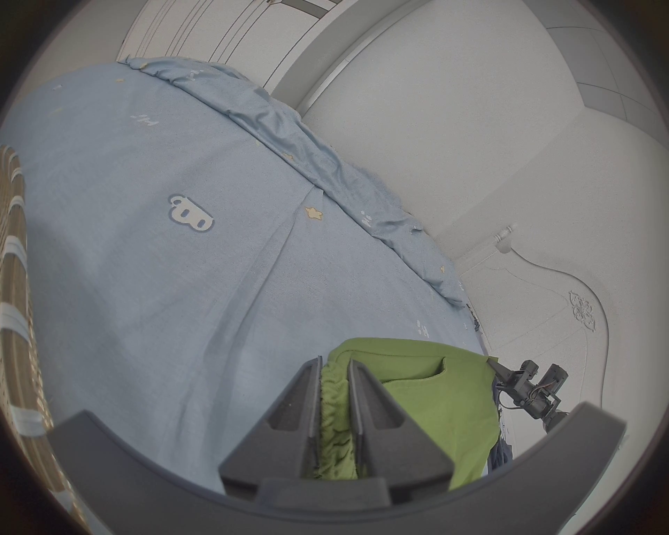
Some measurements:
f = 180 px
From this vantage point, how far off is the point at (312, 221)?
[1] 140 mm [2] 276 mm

[2]

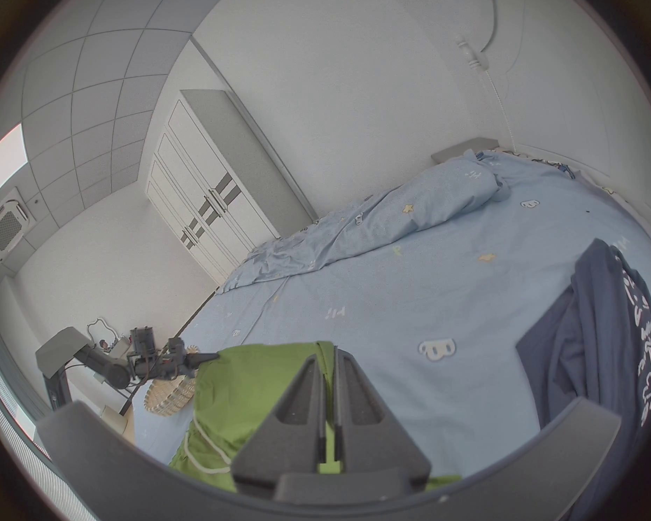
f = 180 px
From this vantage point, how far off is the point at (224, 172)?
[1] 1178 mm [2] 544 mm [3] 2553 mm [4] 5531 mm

[1]

